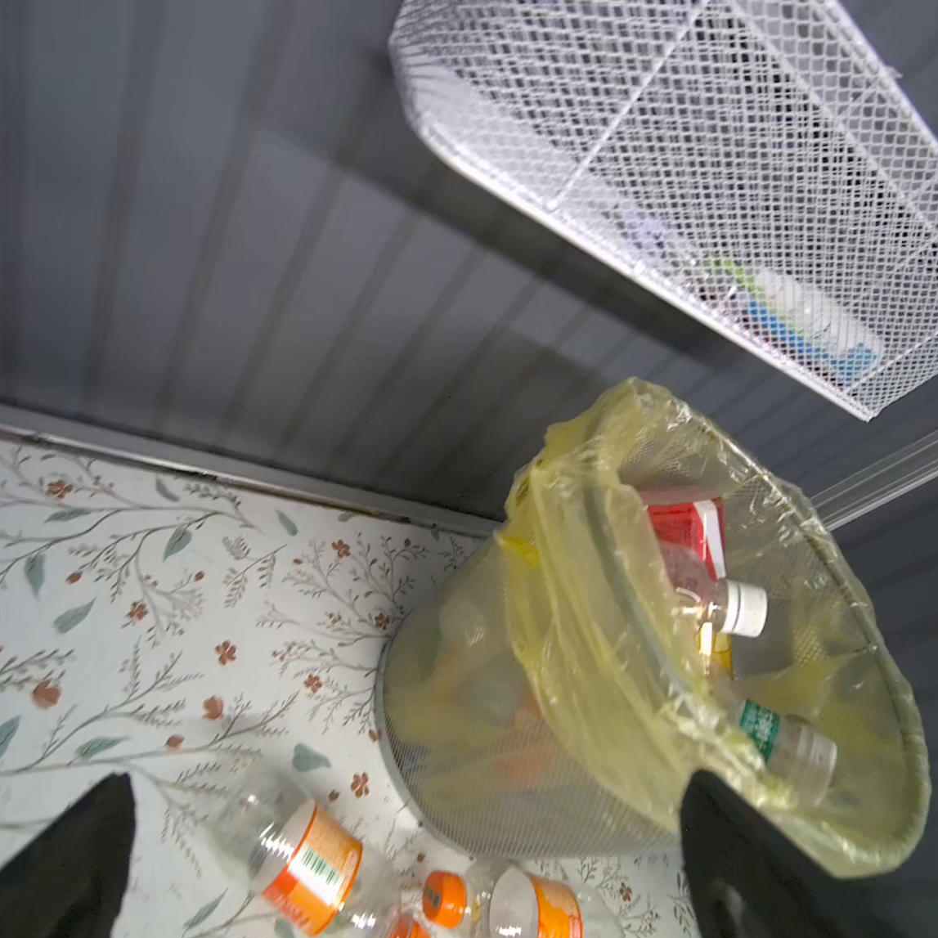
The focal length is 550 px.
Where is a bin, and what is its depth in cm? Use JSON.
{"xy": [554, 720], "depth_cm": 27.7}
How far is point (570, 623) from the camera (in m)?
0.264
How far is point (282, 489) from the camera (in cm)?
54.0
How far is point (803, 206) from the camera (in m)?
0.342
